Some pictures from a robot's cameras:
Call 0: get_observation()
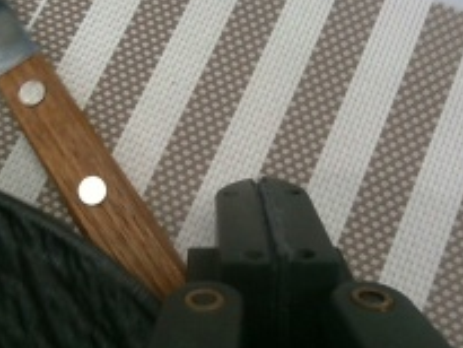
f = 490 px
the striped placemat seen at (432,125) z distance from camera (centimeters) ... 12
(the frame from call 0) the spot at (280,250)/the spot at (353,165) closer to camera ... spot at (280,250)
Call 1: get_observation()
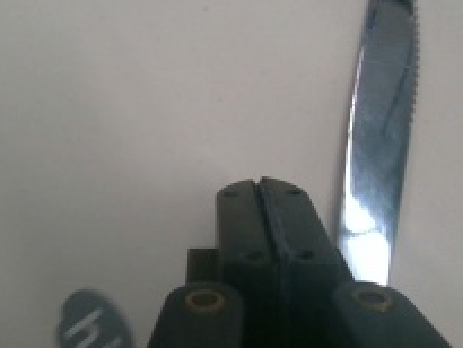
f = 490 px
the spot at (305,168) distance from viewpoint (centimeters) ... 13
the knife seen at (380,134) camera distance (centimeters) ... 13
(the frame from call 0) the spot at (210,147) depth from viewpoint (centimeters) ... 12
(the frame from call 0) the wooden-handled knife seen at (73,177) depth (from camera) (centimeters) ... 11
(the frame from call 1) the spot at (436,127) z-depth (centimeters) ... 13
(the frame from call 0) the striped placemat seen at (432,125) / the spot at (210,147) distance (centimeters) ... 5
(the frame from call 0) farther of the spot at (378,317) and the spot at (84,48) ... spot at (84,48)
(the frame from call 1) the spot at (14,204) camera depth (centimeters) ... 13
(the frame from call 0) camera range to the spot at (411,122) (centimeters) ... 12
